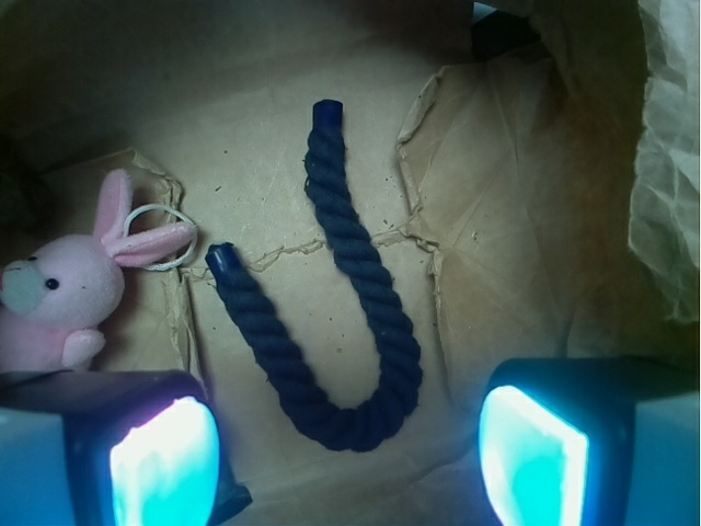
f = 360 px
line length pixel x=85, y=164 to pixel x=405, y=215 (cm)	13.8
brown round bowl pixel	no brown round bowl visible
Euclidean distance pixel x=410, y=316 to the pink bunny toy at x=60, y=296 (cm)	13.3
